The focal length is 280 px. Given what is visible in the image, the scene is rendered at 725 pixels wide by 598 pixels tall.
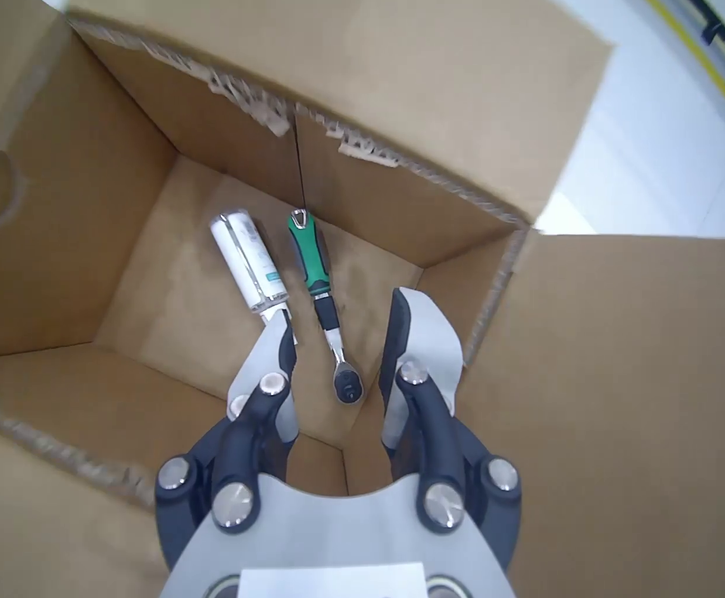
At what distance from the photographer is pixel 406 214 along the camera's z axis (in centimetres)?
21.2

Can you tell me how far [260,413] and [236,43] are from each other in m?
0.188

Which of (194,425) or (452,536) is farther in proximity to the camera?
(194,425)

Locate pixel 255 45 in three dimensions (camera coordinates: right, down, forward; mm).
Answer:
(-59, -138, 144)

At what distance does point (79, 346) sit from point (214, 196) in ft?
0.630

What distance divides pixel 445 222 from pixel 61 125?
266 mm

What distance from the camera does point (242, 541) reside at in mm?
51

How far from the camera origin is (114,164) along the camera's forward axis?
0.215 metres

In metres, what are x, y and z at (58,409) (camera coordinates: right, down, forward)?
(-0.189, 0.069, 0.158)

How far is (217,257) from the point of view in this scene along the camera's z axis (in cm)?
28.6

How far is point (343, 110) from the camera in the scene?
0.149 meters

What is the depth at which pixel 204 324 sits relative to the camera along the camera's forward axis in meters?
0.282

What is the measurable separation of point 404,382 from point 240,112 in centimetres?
19.1

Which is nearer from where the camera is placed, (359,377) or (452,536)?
(452,536)

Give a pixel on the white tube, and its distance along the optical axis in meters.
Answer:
(253, 266), 0.260 meters

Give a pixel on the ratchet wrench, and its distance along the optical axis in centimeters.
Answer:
[315,266], 27.4 centimeters

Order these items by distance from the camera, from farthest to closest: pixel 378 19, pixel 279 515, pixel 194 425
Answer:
pixel 194 425 > pixel 378 19 > pixel 279 515

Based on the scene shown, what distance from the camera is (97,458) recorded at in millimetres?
145

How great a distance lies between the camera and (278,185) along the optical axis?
261mm
